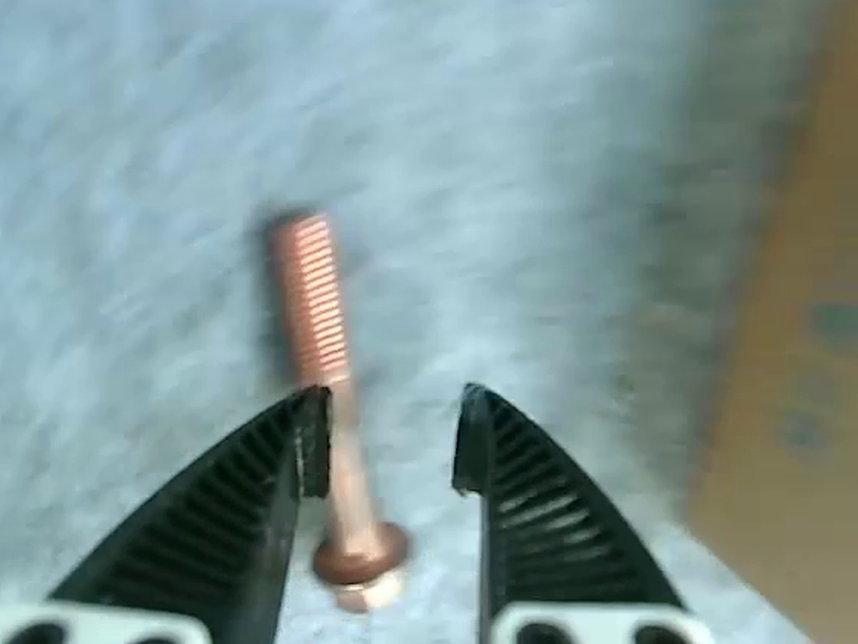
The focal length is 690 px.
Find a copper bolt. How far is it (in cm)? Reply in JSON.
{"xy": [360, 559], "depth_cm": 13.9}
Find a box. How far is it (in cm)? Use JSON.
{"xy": [774, 505], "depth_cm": 14.3}
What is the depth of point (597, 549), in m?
0.087
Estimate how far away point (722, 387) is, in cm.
15.8
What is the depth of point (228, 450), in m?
0.104
